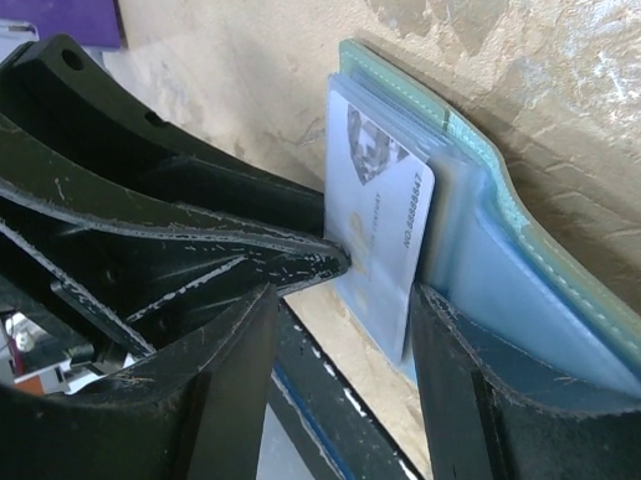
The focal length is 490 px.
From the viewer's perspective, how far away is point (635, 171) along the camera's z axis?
0.315 ft

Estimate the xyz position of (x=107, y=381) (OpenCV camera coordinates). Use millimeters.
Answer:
(-33, 22, 77)

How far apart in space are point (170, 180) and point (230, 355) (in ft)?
0.362

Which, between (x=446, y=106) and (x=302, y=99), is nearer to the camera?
(x=446, y=106)

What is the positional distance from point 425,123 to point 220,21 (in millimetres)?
167

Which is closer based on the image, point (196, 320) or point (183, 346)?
point (183, 346)

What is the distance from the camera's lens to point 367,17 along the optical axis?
0.155m

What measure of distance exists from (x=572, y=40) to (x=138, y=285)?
152 millimetres

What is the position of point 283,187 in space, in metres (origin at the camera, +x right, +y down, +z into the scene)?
(-0.014, -0.020, 0.186)

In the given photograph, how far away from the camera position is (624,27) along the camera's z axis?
90mm

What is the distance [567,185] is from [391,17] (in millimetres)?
74

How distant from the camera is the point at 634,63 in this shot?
90mm

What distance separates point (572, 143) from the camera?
0.349ft

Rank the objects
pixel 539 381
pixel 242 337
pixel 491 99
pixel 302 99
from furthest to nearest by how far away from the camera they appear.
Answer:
pixel 302 99 → pixel 491 99 → pixel 242 337 → pixel 539 381

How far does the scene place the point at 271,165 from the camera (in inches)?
9.99

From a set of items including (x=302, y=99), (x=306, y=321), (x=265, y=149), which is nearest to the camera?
(x=302, y=99)

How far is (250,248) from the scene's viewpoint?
164 millimetres

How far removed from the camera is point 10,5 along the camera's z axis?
405 millimetres

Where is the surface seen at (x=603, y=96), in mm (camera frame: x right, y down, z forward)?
(58, -30, 97)

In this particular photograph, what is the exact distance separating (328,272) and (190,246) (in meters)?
0.048

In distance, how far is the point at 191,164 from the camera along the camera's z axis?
0.180 m

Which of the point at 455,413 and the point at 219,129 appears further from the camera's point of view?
the point at 219,129
